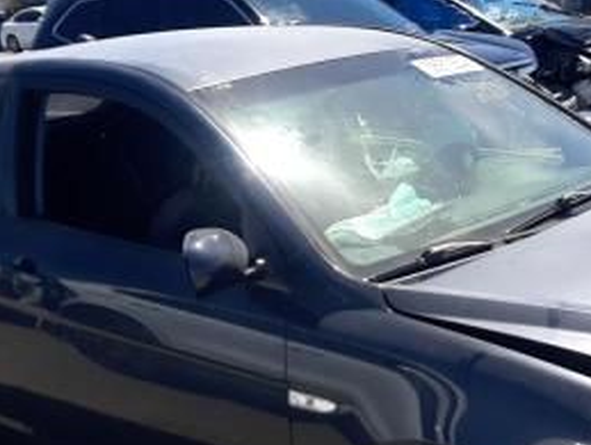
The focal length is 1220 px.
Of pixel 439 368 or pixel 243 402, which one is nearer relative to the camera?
pixel 439 368

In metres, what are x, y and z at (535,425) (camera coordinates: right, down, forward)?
(0.53, 0.45, 2.62)

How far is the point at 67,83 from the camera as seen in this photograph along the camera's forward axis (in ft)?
13.4

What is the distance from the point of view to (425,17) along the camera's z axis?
1191cm

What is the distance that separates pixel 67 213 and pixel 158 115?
562mm

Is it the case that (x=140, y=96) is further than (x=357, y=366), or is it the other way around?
(x=140, y=96)

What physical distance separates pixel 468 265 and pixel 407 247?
0.22 meters

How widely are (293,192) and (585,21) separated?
968 centimetres

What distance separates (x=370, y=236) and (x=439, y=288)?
0.38 meters

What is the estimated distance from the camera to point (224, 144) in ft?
11.4

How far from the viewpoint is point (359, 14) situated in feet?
32.6

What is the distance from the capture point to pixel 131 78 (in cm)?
383

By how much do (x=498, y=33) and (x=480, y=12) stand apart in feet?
2.75

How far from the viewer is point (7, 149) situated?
4.31 metres

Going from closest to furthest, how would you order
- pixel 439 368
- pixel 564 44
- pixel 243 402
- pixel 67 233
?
1. pixel 439 368
2. pixel 243 402
3. pixel 67 233
4. pixel 564 44

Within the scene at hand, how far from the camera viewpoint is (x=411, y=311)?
2.96m

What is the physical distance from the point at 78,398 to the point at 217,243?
1045 mm

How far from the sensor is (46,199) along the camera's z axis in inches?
163

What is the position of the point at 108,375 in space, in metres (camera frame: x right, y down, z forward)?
(-0.57, 0.47, 3.78)

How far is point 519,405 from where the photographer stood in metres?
2.65

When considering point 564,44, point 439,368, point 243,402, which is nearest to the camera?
point 439,368

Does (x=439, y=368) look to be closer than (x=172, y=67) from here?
Yes

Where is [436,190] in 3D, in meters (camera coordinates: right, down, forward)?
(0.42, -0.09, 3.59)
